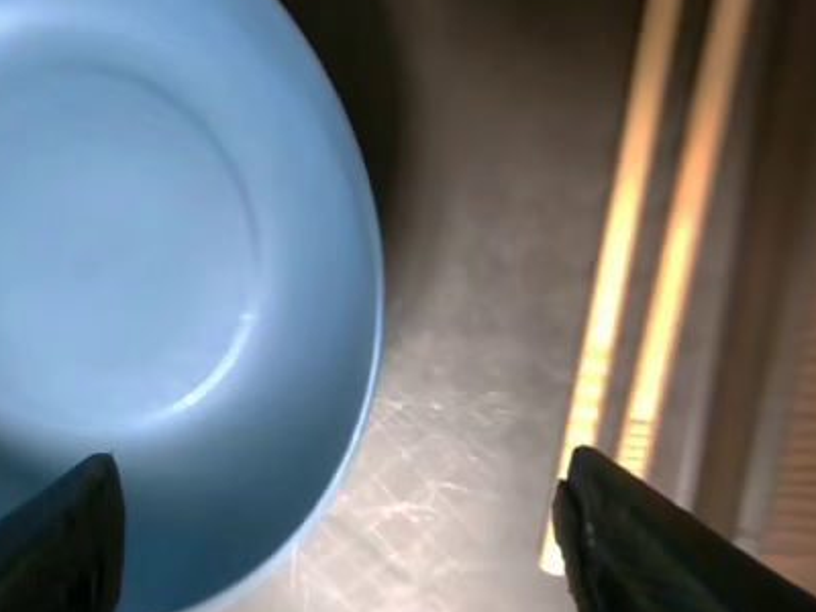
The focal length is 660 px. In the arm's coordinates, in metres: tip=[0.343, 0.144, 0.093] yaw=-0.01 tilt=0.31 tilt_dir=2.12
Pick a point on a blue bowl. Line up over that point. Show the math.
Blue bowl: at (35, 251)
Where the gripper would land: (371, 382)
Gap right in the picture ≈ -0.109 m
Gap up in the picture ≈ 0.020 m
Picture right, in the arm's axes = (cos(yaw), sin(yaw)) = (cos(-0.01), sin(-0.01)) = (1.000, -0.010)
Picture up, in the arm's axes = (-sin(yaw), cos(yaw)) = (0.010, 1.000)
Move = gap right × picture right + gap up × picture up = -0.109 × (1.000, -0.010) + 0.020 × (0.010, 1.000) = (-0.109, 0.021) m
Goal = tip + move = (0.343, 0.144) + (-0.109, 0.021) = (0.234, 0.165) m
Distance to move = √((-0.109)² + 0.021²) = 0.111 m
Already lined up (within 0.02 m)? 0.111 ≥ 0.02, so no
